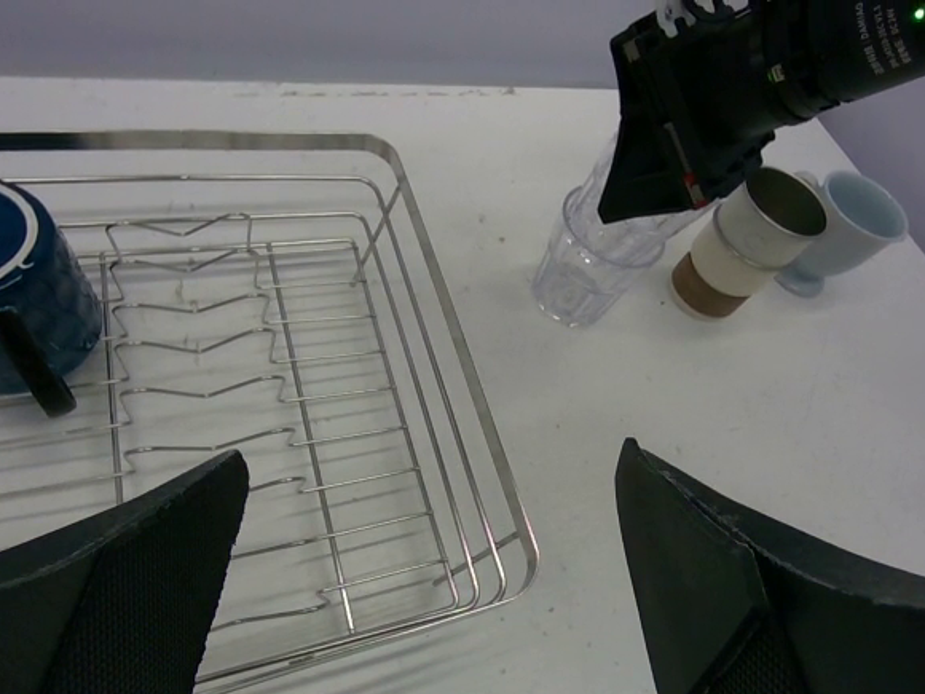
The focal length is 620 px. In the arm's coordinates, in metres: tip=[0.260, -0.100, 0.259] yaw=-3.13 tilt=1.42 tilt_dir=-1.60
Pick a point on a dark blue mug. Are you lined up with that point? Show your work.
Dark blue mug: pixel (7, 295)
Spot straight below the gripper: (346, 644)
Error right in the image ≈ -0.179 m
Error up in the image ≈ 0.136 m
Image right, in the arm's axes = (cos(yaw), sin(yaw)) = (cos(-3.13), sin(-3.13)) = (-1.000, -0.012)
Image up, in the arm's axes = (-sin(yaw), cos(yaw)) = (0.012, -1.000)
Move = error right × image right + error up × image up = -0.179 × (-1.000, -0.012) + 0.136 × (0.012, -1.000) = (0.181, -0.134) m
Target = tip + move = (0.260, -0.100) + (0.181, -0.134) = (0.441, -0.234) m
Length of the move = √(0.181² + (-0.134)²) = 0.225 m
Lined up (within 0.02 m)? 0.225 ≥ 0.02, so no
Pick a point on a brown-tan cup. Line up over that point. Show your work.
Brown-tan cup: pixel (734, 240)
Spot straight below the gripper: (346, 644)
Error right in the image ≈ 0.273 m
Error up in the image ≈ 0.305 m
Image right, in the arm's axes = (cos(yaw), sin(yaw)) = (cos(-3.13), sin(-3.13)) = (-1.000, -0.012)
Image up, in the arm's axes = (-sin(yaw), cos(yaw)) = (0.012, -1.000)
Move = error right × image right + error up × image up = 0.273 × (-1.000, -0.012) + 0.305 × (0.012, -1.000) = (-0.269, -0.308) m
Target = tip + move = (0.260, -0.100) + (-0.269, -0.308) = (-0.009, -0.408) m
Length of the move = √((-0.269)² + (-0.308)²) = 0.409 m
Already lined up (within 0.02 m)? 0.409 ≥ 0.02, so no
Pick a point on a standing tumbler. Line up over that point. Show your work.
Standing tumbler: pixel (568, 283)
Spot straight below the gripper: (346, 644)
Error right in the image ≈ 0.143 m
Error up in the image ≈ 0.265 m
Image right, in the arm's axes = (cos(yaw), sin(yaw)) = (cos(-3.13), sin(-3.13)) = (-1.000, -0.012)
Image up, in the arm's axes = (-sin(yaw), cos(yaw)) = (0.012, -1.000)
Move = error right × image right + error up × image up = 0.143 × (-1.000, -0.012) + 0.265 × (0.012, -1.000) = (-0.140, -0.267) m
Target = tip + move = (0.260, -0.100) + (-0.140, -0.267) = (0.120, -0.367) m
Length of the move = √((-0.140)² + (-0.267)²) = 0.301 m
Already lined up (within 0.02 m)? 0.301 ≥ 0.02, so no
